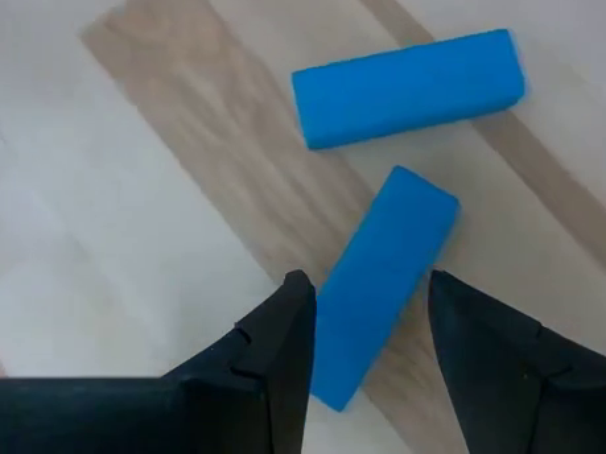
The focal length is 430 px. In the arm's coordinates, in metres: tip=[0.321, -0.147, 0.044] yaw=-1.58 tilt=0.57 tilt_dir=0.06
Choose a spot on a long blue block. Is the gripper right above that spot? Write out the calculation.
Long blue block: pixel (399, 238)
Where the gripper would land: (368, 299)
Error right in the image ~ 0.010 m
Error up in the image ~ 0.018 m
Image right, in the arm's axes = (cos(yaw), sin(yaw)) = (cos(-1.58), sin(-1.58)) = (-0.009, -1.000)
Image up, in the arm's axes = (-sin(yaw), cos(yaw)) = (1.000, -0.009)
Move = error right * image right + error up * image up = 0.010 * (-0.009, -1.000) + 0.018 * (1.000, -0.009) = (0.018, -0.010) m
Target = tip + move = (0.321, -0.147) + (0.018, -0.010) = (0.339, -0.157) m
Length of the move = sqrt(0.018**2 + (-0.010)**2) = 0.021 m
Lined up (within 0.02 m)? 0.021 >= 0.02, so no
